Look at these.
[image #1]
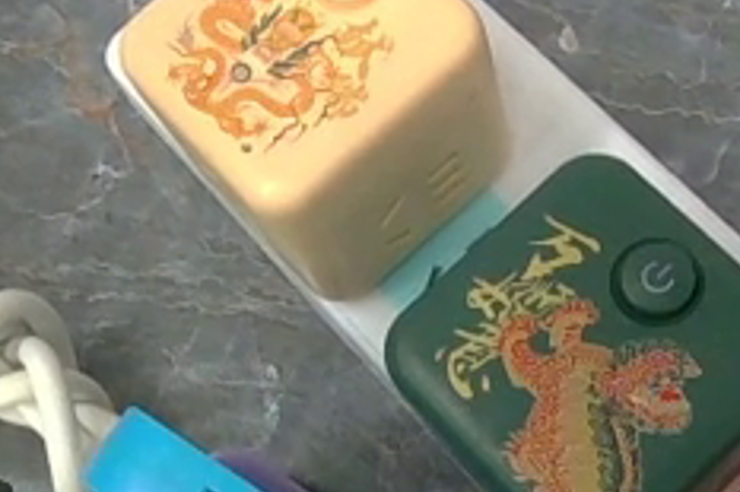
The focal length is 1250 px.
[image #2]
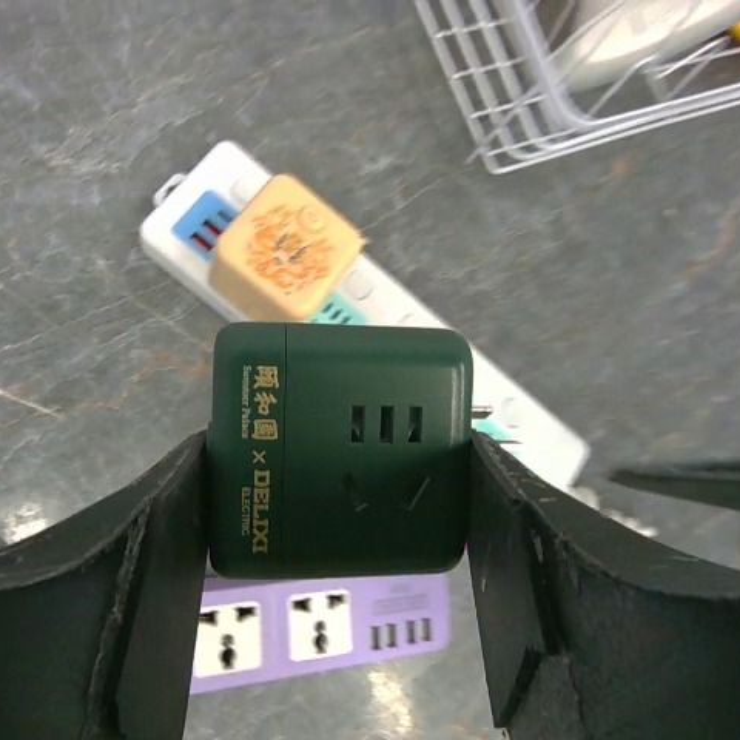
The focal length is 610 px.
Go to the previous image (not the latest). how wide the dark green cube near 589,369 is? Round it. Somewhere near 2 in.
